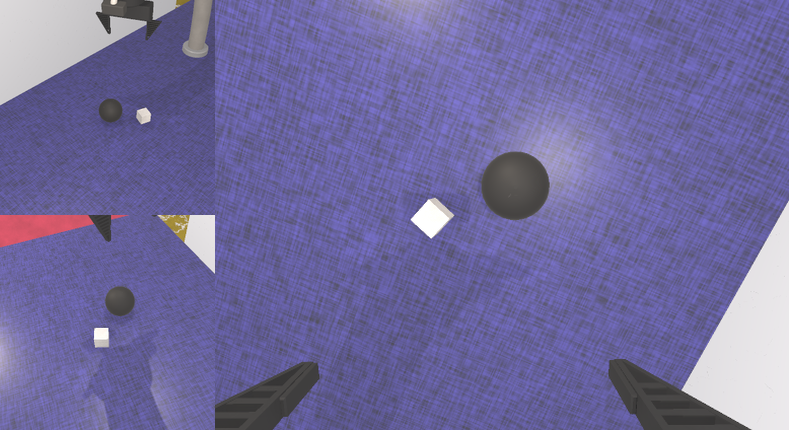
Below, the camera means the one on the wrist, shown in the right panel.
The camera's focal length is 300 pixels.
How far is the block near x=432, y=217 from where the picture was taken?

306 millimetres from the camera.

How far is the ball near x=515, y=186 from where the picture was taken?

263 millimetres from the camera.

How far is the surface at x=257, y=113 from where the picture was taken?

325 millimetres from the camera.

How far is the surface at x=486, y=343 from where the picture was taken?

352 millimetres from the camera.

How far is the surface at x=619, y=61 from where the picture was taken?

313 millimetres from the camera.

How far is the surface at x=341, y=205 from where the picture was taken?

335 millimetres from the camera.

